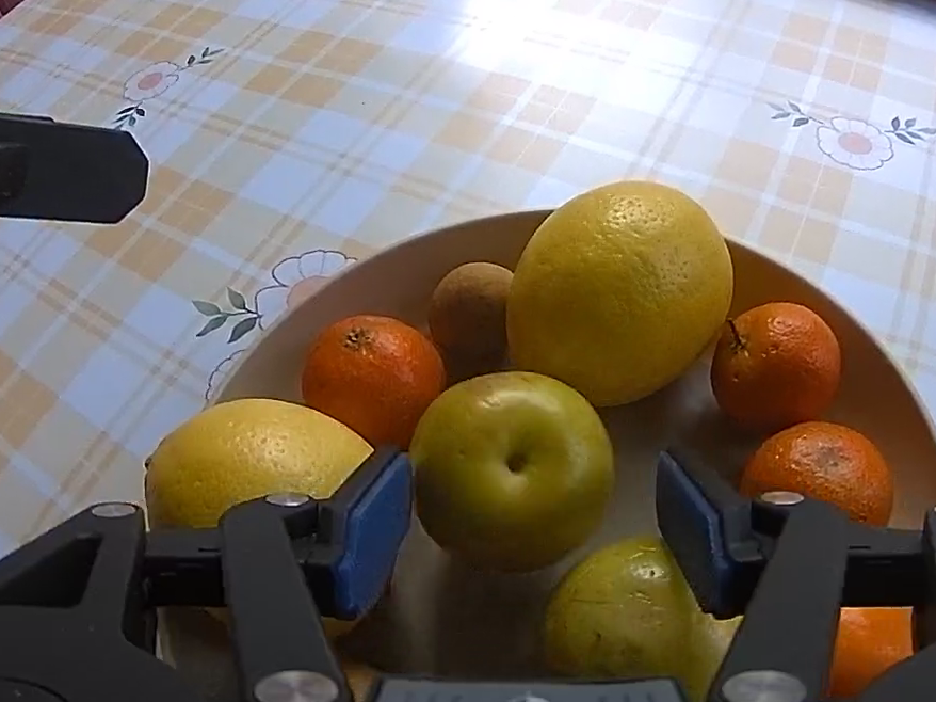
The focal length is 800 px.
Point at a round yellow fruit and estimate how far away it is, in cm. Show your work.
Pixel: (619, 287)
Opposite edges: (529, 243), (715, 338)
Apparent span = sqrt((715 - 529)**2 + (338 - 243)**2) = 209 px
True span ~ 5.4 cm
Distance = focal length * true span / apparent span = 800 * 5.4 / 209 = 20.7 cm
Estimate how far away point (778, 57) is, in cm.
32.7
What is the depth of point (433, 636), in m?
0.18
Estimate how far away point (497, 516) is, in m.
0.13
